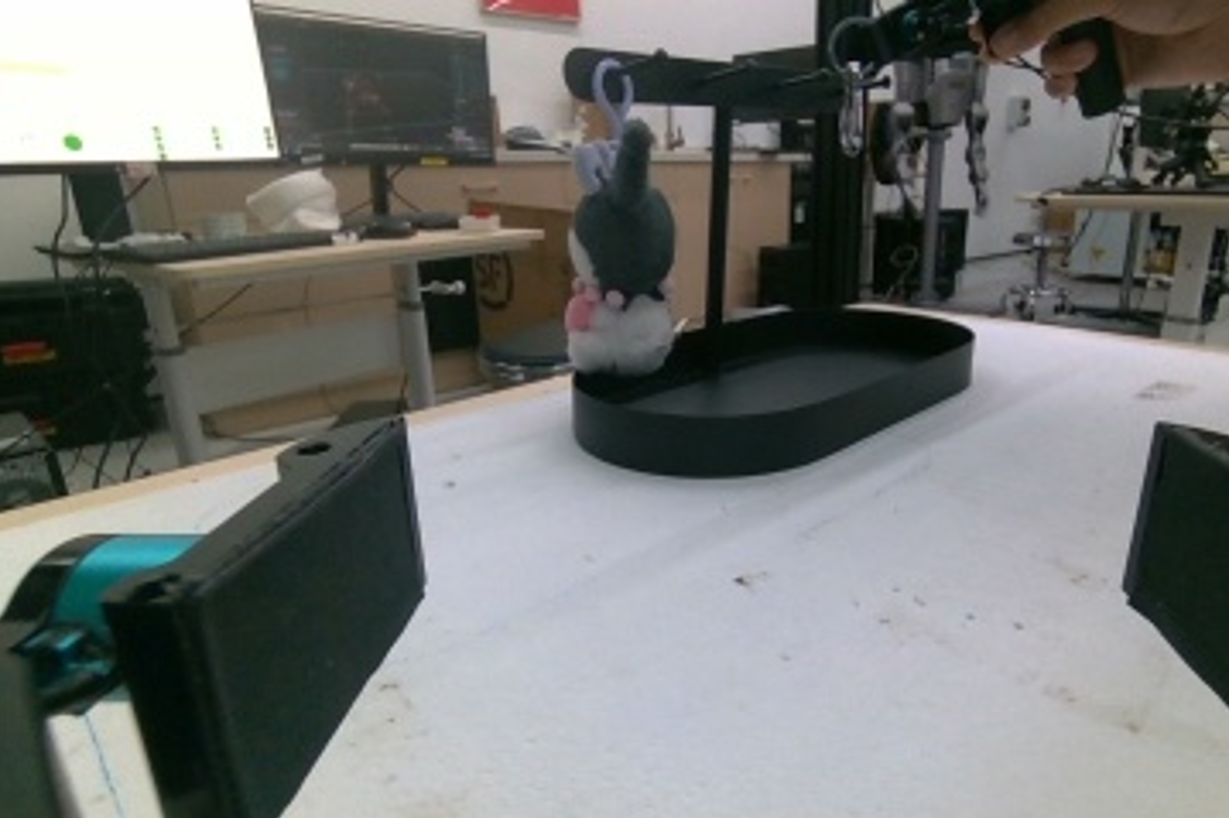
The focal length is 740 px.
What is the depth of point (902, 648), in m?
0.215
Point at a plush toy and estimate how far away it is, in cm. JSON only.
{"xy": [621, 237], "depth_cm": 36.6}
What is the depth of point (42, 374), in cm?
213.7
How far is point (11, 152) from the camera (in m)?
1.244
